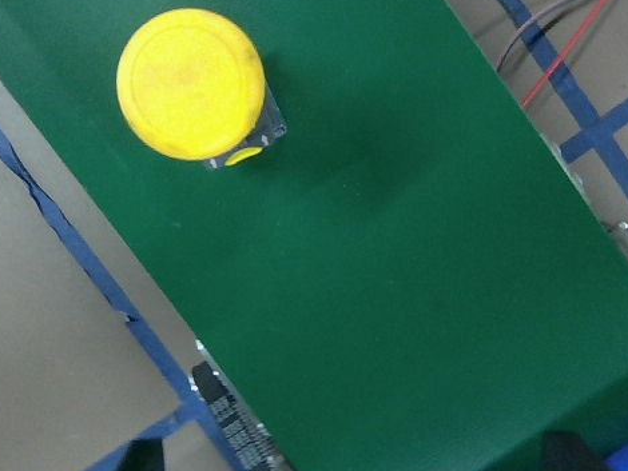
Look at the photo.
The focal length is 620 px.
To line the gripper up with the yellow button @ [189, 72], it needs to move 41 mm to the left.
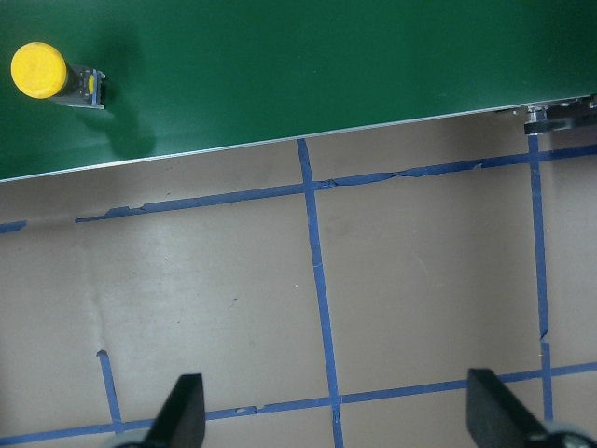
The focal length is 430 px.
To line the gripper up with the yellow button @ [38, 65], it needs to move 197 mm to the left.
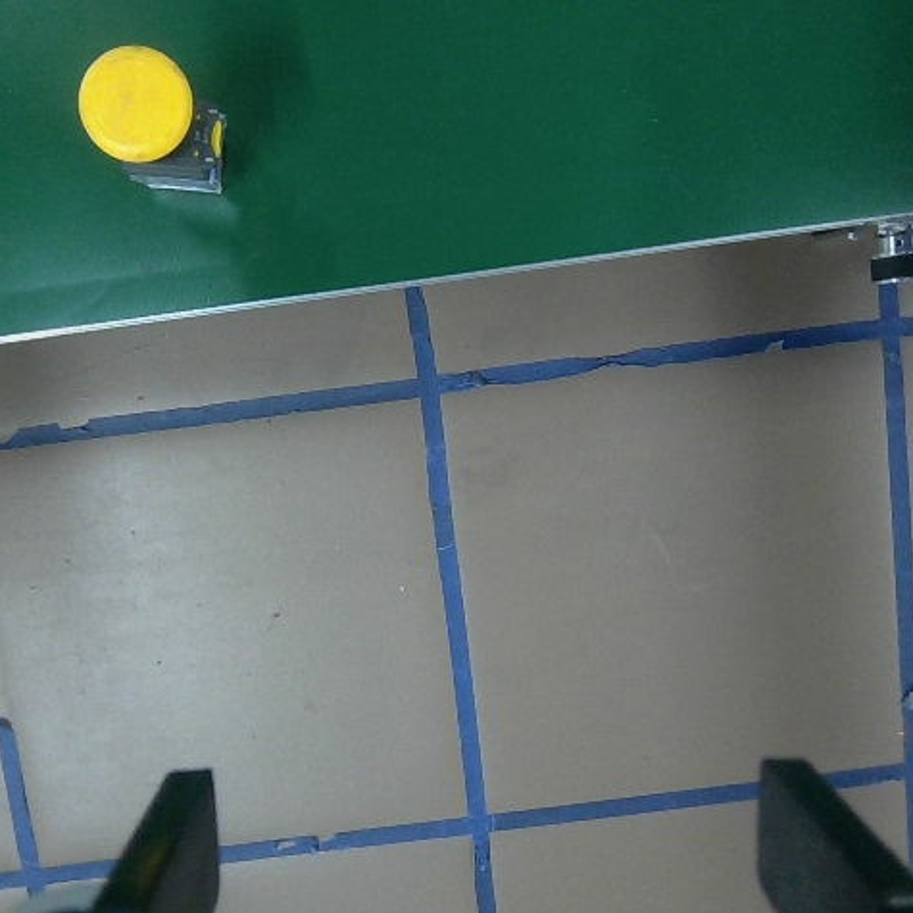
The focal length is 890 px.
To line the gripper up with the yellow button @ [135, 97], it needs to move 112 mm to the left.
